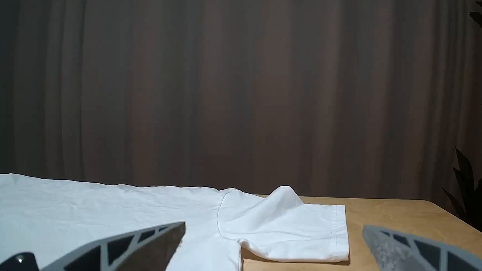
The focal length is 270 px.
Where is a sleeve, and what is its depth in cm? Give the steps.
Location: (281, 228)
Edges: (217, 222), (346, 225)
Apparent size = √((346 - 217)² + (225 - 222)²) = 129 px
Actual size ≈ 17.5 cm
Depth = focal length · actual size / apparent size = 270 · 17.5 / 129 = 36.6 cm
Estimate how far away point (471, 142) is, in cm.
106.2
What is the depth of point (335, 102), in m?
1.008
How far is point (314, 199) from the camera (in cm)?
47.5
